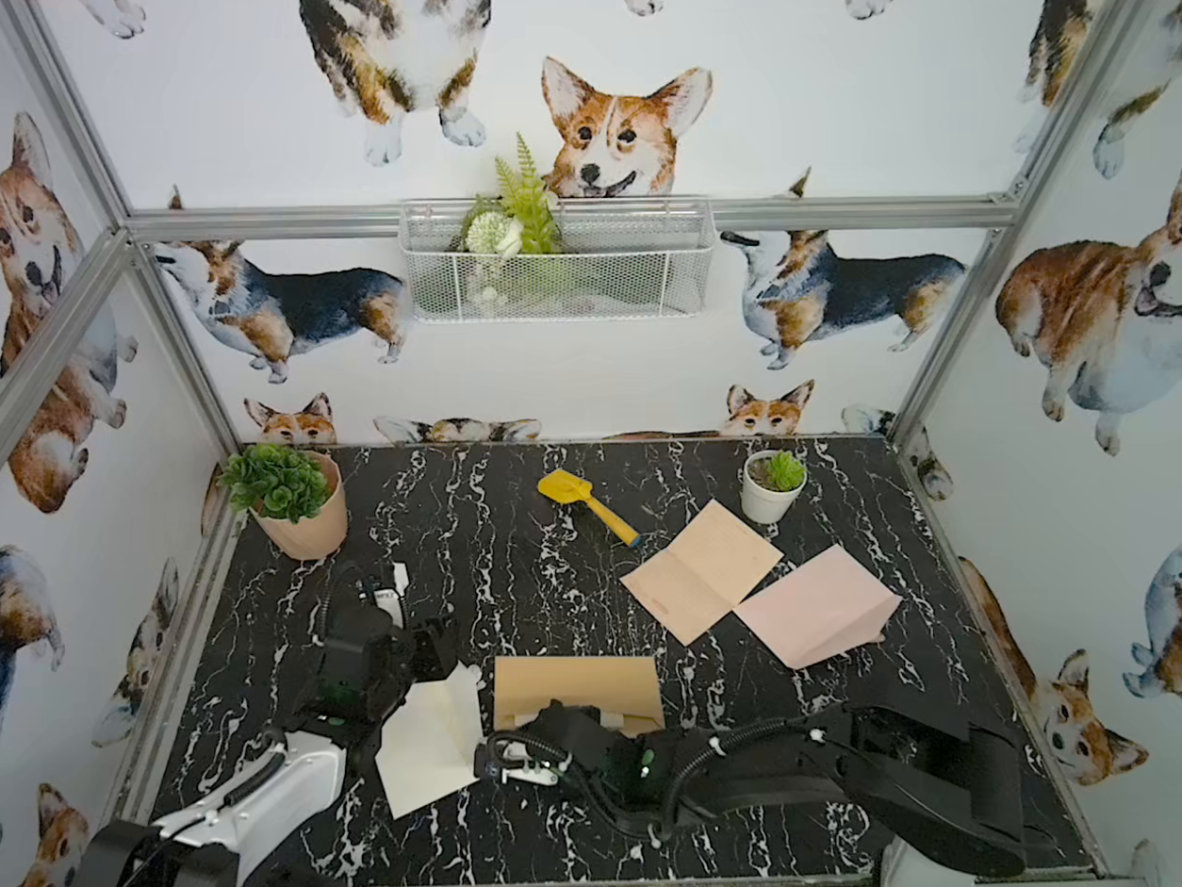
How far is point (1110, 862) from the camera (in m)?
0.846
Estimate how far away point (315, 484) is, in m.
0.995
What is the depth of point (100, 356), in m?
0.893
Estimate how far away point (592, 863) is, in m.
0.812
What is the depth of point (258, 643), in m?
1.001
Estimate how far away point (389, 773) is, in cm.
87.9
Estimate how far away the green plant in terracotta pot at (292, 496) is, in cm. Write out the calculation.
Opposite edges: (243, 447), (341, 544)
Actual size ≈ 18.9 cm
Size in pixels = sqrt((341 - 243)^2 + (544 - 447)^2) = 138 px
Focal length ≈ 700 px
Depth = focal length * actual size / size in pixels = 700 * 18.9 / 138 = 95.9 cm
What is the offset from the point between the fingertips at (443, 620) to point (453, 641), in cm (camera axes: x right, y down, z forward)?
1.9, 1.7, -4.6
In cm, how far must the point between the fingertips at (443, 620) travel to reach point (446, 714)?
13.9
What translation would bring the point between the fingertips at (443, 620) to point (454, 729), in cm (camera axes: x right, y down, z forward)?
1.3, 14.1, 1.1
